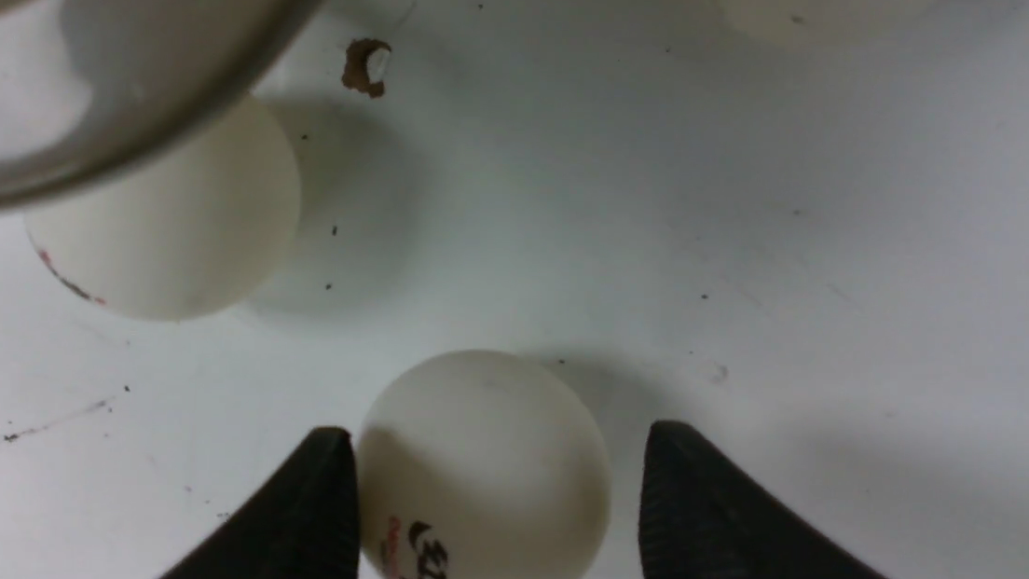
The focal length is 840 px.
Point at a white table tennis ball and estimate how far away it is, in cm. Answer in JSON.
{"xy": [481, 455], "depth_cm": 11.4}
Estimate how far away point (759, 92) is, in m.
0.141
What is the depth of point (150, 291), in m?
0.120
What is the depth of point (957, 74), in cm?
13.7
